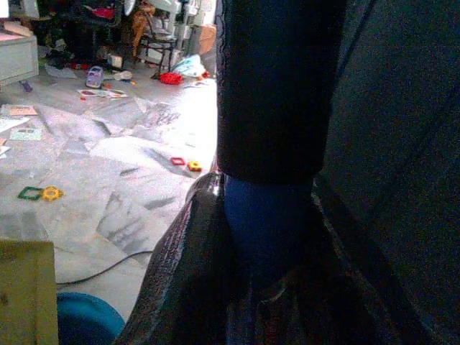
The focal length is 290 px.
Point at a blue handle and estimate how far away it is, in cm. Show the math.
Position in the image: (269, 223)
Edges: (231, 231), (302, 236)
Size in the image = √((302 - 231)² + (236 - 231)²) = 71 px
Physical size ≈ 1.6 cm
Distance from the camera = focal length · physical size / size in the image = 290 · 1.6 / 71 = 6.5 cm
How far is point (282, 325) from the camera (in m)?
0.072
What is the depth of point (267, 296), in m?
0.072
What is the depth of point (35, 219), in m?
0.960
